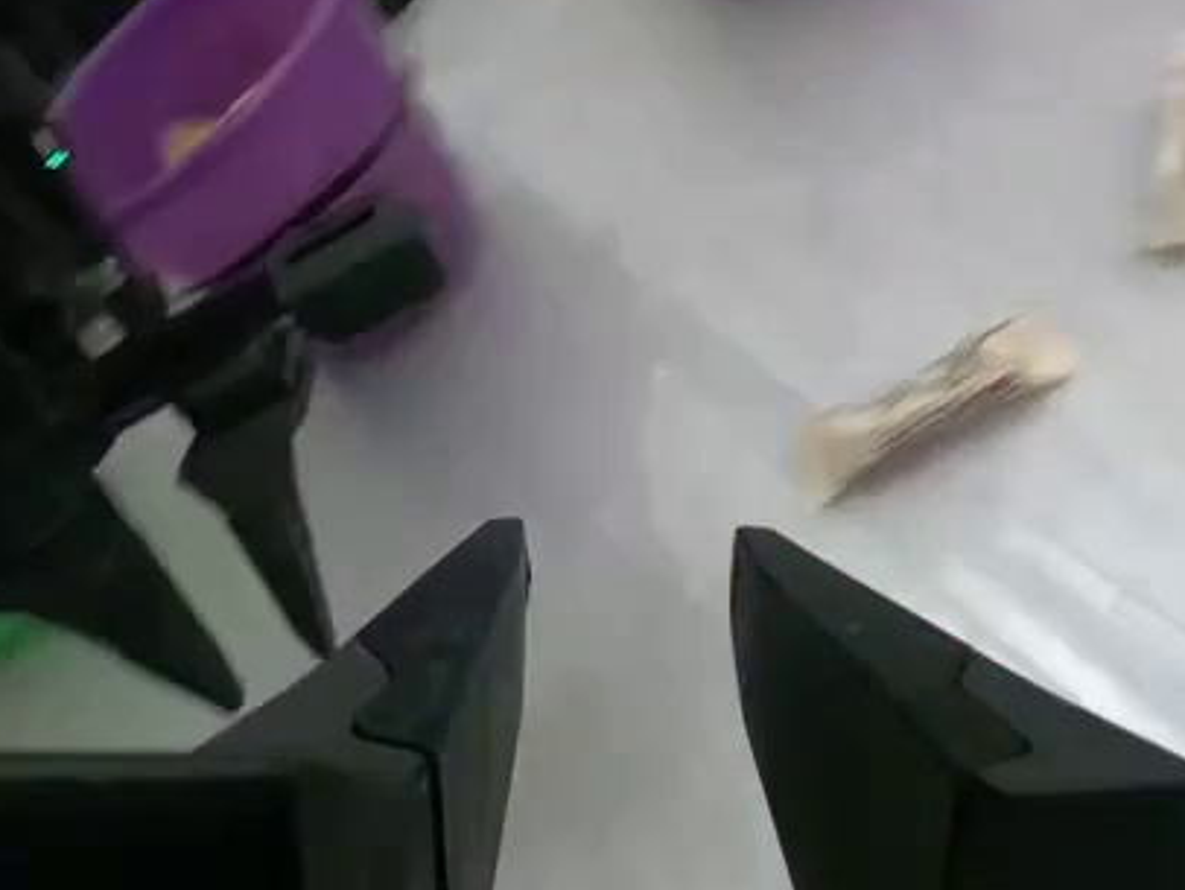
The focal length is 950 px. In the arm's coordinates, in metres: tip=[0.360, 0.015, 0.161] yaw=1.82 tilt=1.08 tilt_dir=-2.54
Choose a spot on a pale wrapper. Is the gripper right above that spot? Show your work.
Pale wrapper: at (1014, 360)
Spot straight below the gripper: (971, 814)
Offset right in the image ~ 0.040 m
Offset up in the image ~ 0.117 m
Image right, in the arm's axes = (cos(yaw), sin(yaw)) = (cos(1.82), sin(1.82)) = (-0.247, 0.969)
Image up, in the arm's axes = (-sin(yaw), cos(yaw)) = (-0.969, -0.247)
Move = offset right * image right + offset up * image up = 0.040 * (-0.247, 0.969) + 0.117 * (-0.969, -0.247) = (-0.123, 0.010) m
Goal = tip + move = (0.360, 0.015) + (-0.123, 0.010) = (0.237, 0.025) m
Length of the move = sqrt((-0.123)**2 + 0.010**2) = 0.123 m
Lined up (within 0.02 m)? 0.123 >= 0.02, so no
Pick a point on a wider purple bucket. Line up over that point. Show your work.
Wider purple bucket: at (246, 51)
Spot straight below the gripper: (971, 814)
Offset right in the image ~ -0.216 m
Offset up in the image ~ 0.331 m
Image right, in the arm's axes = (cos(yaw), sin(yaw)) = (cos(1.82), sin(1.82)) = (-0.247, 0.969)
Image up, in the arm's axes = (-sin(yaw), cos(yaw)) = (-0.969, -0.247)
Move = offset right * image right + offset up * image up = -0.216 * (-0.247, 0.969) + 0.331 * (-0.969, -0.247) = (-0.267, -0.291) m
Goal = tip + move = (0.360, 0.015) + (-0.267, -0.291) = (0.093, -0.276) m
Length of the move = sqrt((-0.267)**2 + (-0.291)**2) = 0.395 m
Already lined up (within 0.02 m)? 0.395 >= 0.02, so no
